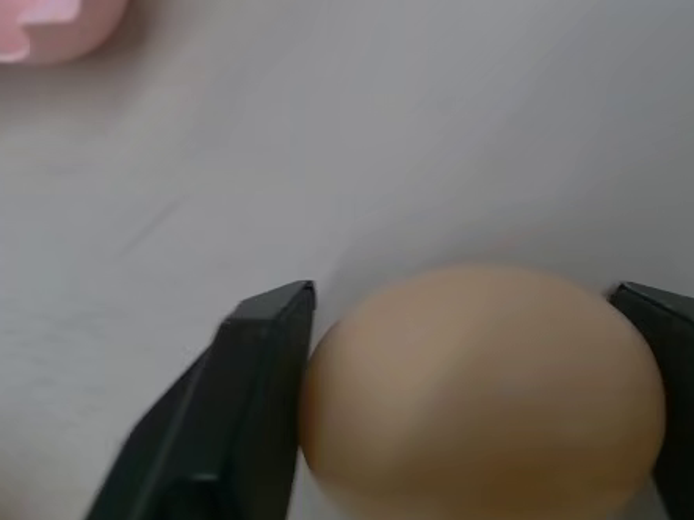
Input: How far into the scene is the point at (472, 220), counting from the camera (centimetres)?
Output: From the lens, the point at (472, 220) is about 10.2 cm away.
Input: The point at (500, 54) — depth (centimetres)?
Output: The point at (500, 54) is at a depth of 11.1 cm.
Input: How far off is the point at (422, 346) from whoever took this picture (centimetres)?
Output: Along the camera's viewing axis, the point at (422, 346) is 7.3 cm out.
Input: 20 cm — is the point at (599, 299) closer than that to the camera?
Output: yes
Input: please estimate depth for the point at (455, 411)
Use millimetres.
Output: The range from the camera to the point at (455, 411) is 69 mm.
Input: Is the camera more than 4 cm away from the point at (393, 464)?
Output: yes
